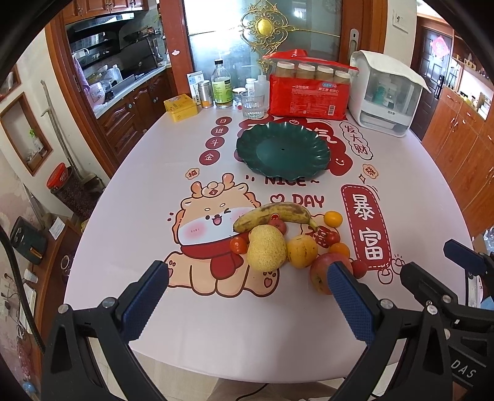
the yellow-orange fruit depth (cm) ... 26
width of the yellow-orange fruit in scene (cm) ... 5
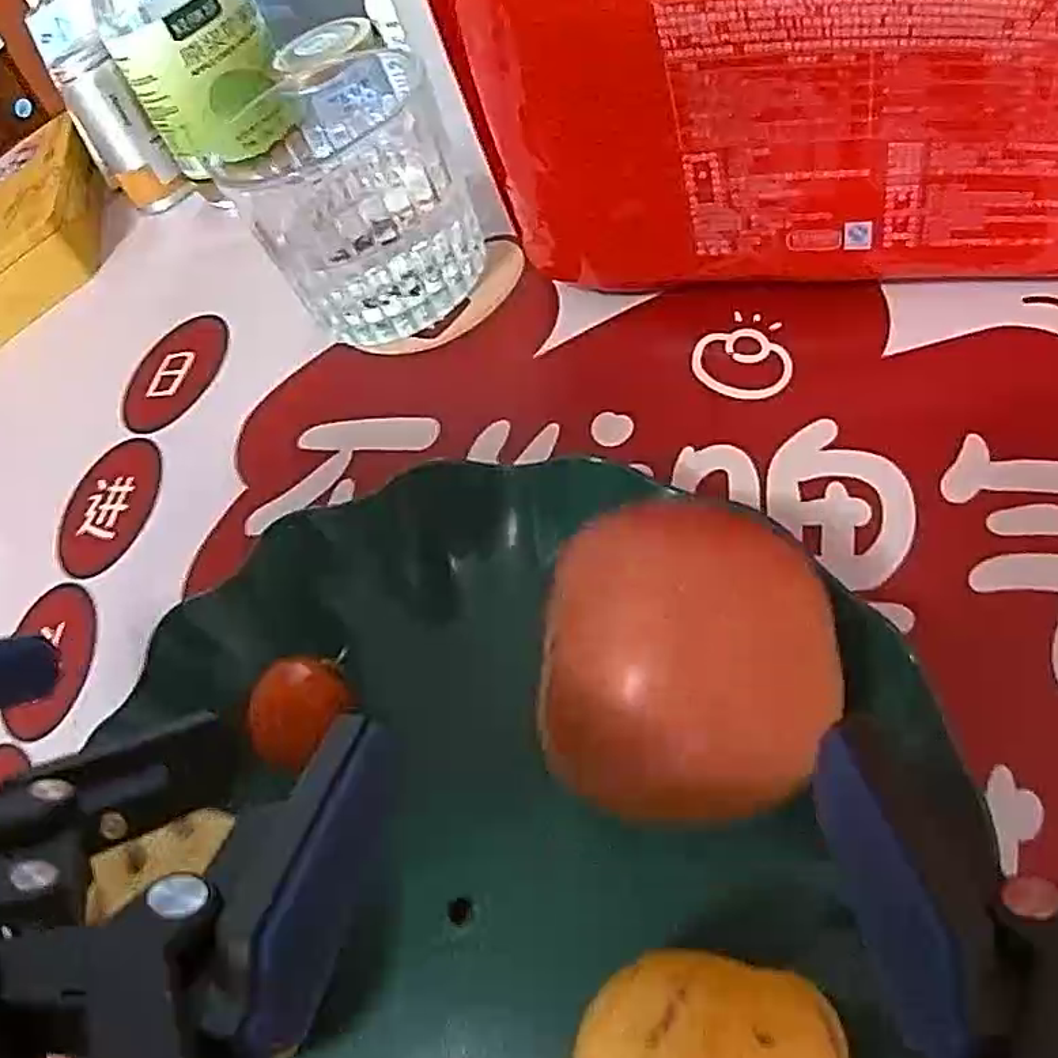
the small tomato depth (cm) ... 20
width of the red apple in scene (cm) ... 6
